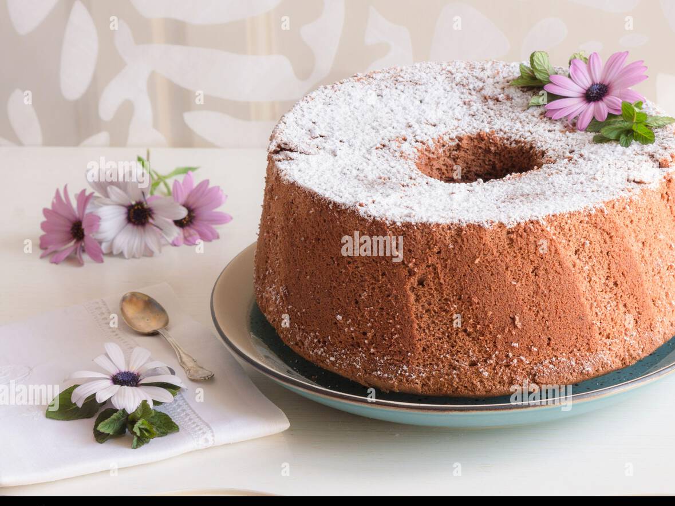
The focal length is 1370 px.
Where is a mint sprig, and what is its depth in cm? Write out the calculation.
Location: (114, 418)
Opposite edges: (47, 408), (177, 425)
Size in the image = sqrt((177 - 47)**2 + (425 - 408)**2) = 131 px
Real size ~ 6.6 cm
Depth = focal length * real size / size in the image = 1370 * 6.6 / 131 = 69.0 cm
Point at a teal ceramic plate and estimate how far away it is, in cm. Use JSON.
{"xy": [464, 410], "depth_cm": 64.8}
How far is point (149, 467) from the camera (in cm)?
68.5
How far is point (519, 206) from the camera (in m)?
0.68
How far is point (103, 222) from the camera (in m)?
0.91
